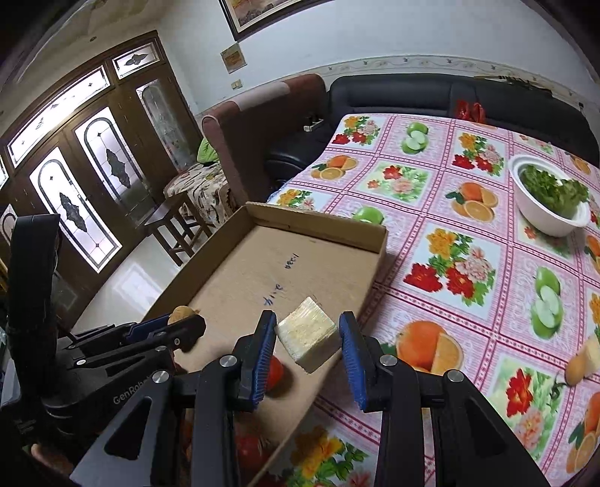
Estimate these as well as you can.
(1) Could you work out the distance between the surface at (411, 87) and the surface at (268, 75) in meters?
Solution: around 1.34 metres
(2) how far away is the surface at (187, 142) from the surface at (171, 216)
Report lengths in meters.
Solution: around 1.80 metres
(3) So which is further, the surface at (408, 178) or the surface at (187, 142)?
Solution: the surface at (187, 142)
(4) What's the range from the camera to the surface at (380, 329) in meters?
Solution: around 0.19 metres
